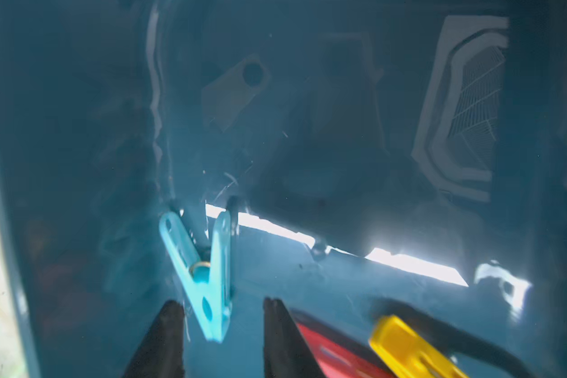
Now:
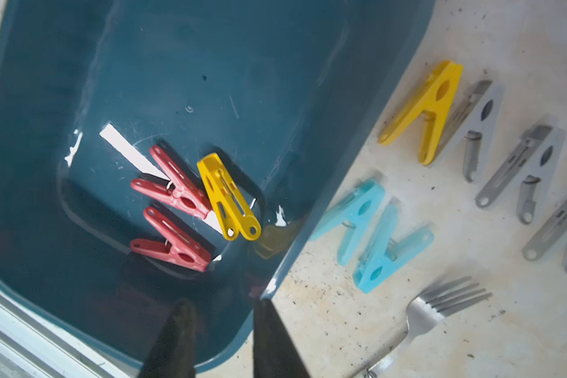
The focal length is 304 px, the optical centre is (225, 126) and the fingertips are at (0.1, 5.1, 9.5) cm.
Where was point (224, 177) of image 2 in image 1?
[436, 366]
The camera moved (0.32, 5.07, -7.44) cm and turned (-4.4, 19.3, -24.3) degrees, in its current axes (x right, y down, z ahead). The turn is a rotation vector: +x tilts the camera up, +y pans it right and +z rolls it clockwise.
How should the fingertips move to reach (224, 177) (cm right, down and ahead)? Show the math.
Same point in image 1: (436, 366)
Lens distortion: small
Corrected for the turn = (436, 366) rotated by (4.4, -19.3, 24.3) degrees = (215, 344)
Parallax in y = 344 - 177 = 167 px
Pixels from centre = 344 - 126 = 218 px
Depth = (focal length * move down - pixels from centre * move ahead) / parallax = (304 * 5.07 - 218 * (-7.44)) / 167 = (1541.28 - (-1621.92)) / 167 = 3163.2 / 167 = 18.9 cm
Right of the camera ~ 0.0 cm
Down from the camera ~ 3.0 cm
Offset = (right, down, depth) - fingertips = (0.0, 3.0, 18.9) - (0.1, 5.1, 9.5) = (-0.1, -2.1, 9.4) cm
Between the fingers? no
